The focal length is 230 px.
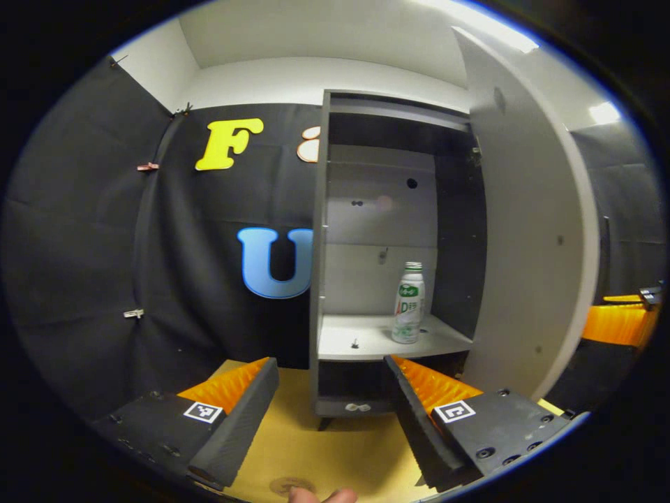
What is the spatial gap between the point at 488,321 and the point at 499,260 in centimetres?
15.3

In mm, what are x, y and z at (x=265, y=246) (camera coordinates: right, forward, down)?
(-289, 899, -25)

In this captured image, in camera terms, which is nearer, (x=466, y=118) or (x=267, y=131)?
(x=466, y=118)

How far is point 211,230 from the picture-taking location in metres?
0.864

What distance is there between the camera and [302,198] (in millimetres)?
920

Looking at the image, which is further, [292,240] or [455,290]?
[292,240]

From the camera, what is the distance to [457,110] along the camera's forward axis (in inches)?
16.41

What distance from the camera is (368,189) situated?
2.430 feet

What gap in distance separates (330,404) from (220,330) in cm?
63.5

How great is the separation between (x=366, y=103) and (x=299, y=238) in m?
0.642

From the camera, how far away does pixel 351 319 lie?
2.283 ft

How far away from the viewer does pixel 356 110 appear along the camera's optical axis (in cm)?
42.9

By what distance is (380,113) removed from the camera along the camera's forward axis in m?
0.430

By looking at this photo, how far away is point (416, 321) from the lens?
0.486 meters

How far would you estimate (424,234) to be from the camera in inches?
29.56

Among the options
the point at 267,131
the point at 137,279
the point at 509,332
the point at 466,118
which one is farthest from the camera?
the point at 267,131

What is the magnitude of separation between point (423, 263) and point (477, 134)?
0.517 meters

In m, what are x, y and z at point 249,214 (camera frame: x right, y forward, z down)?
(-0.363, 0.891, -0.182)

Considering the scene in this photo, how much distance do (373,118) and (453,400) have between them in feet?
1.949

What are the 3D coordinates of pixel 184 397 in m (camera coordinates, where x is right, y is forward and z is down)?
(-0.072, 0.067, 0.080)

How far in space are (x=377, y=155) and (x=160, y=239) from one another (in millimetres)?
996

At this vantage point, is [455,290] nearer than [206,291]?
Yes

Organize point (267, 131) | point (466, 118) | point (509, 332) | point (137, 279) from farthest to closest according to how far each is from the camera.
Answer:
point (267, 131)
point (137, 279)
point (466, 118)
point (509, 332)
